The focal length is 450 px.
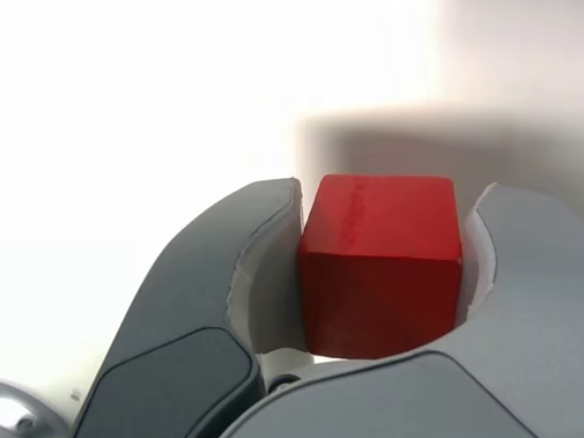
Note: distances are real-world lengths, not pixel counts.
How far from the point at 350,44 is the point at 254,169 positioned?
65 millimetres

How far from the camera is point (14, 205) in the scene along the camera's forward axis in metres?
0.250

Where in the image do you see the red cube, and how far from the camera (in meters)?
(381, 261), 0.103 meters

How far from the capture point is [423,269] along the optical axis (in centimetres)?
10.2

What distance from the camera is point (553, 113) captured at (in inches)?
5.71

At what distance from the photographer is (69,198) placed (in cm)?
23.4

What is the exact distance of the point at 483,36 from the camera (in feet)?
0.454

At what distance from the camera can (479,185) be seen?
166 mm

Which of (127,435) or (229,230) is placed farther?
(229,230)

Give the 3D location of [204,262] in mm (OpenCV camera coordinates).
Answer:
(-17, 9, 89)

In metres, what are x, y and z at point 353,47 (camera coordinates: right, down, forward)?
(0.021, -0.058, 0.152)

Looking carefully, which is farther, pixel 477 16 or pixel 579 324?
pixel 477 16

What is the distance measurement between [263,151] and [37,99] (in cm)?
10.7

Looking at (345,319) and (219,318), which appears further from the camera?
(345,319)

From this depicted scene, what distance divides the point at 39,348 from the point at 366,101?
0.309m

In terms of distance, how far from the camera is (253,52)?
0.163 metres

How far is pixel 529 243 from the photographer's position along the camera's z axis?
0.078 meters

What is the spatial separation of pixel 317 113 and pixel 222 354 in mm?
117
